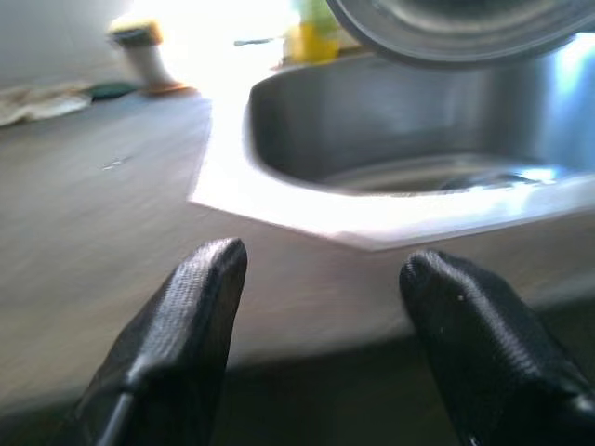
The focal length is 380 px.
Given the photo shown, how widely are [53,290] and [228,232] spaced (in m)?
0.069

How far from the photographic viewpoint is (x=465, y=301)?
0.237 ft

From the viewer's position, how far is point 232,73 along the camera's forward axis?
530 mm

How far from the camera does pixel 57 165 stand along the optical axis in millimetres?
284

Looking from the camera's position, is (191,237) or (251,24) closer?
(191,237)

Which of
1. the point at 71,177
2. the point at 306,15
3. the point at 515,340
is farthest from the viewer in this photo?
the point at 306,15

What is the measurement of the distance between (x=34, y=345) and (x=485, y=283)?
0.131 metres

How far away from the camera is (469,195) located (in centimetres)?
16.4

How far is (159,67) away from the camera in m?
0.484

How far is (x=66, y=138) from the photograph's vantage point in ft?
1.167

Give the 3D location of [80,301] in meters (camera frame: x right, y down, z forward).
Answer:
(-0.080, 0.028, 0.134)

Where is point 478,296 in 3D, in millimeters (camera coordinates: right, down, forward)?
(32, 14, 70)

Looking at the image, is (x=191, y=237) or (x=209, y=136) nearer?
(x=191, y=237)

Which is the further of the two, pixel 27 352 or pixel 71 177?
pixel 71 177

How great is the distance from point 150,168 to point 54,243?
92mm

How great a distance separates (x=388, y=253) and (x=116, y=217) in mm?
137

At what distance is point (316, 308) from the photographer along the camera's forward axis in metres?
0.114

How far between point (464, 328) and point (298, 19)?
54.9 cm

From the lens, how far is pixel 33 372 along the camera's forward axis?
11.0cm

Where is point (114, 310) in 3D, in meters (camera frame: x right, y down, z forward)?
(-0.064, 0.030, 0.127)

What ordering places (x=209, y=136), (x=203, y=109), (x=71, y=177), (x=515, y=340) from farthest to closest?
(x=203, y=109), (x=209, y=136), (x=71, y=177), (x=515, y=340)

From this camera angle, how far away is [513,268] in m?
0.121

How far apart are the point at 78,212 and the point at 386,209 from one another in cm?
16.3
